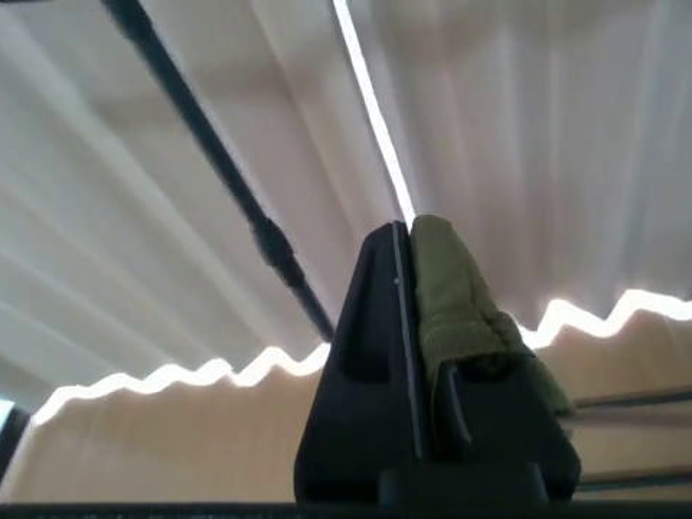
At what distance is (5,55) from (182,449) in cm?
101.5

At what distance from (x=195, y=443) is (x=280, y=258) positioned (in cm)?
100.8

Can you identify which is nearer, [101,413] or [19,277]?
[19,277]

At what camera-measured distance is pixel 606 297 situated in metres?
1.01

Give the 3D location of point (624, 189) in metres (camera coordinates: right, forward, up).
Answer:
(0.461, 0.758, 0.116)

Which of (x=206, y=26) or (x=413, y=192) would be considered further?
(x=413, y=192)

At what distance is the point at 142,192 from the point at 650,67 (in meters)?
0.80

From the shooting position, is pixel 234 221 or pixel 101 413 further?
pixel 101 413

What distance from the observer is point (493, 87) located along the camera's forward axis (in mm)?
639

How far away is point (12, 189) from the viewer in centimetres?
84.3

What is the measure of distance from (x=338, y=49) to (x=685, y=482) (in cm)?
99.6

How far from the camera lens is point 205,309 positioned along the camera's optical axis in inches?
44.72

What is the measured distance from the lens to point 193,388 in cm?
140.1

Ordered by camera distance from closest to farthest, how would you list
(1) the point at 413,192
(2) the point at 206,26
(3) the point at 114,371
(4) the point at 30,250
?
1. (2) the point at 206,26
2. (1) the point at 413,192
3. (4) the point at 30,250
4. (3) the point at 114,371

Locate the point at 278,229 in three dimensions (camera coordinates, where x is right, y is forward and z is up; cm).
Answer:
(-6.7, 48.0, 3.0)

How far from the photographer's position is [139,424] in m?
1.39

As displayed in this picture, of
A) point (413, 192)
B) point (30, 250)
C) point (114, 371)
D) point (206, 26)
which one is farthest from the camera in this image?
point (114, 371)

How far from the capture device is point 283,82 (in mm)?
688

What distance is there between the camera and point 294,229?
87.1cm

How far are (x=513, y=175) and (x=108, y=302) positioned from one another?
3.005 ft

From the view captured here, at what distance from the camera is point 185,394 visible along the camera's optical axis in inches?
55.09

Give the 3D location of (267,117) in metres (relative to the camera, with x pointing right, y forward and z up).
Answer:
(-0.117, 0.711, 0.212)

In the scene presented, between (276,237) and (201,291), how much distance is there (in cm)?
67.2
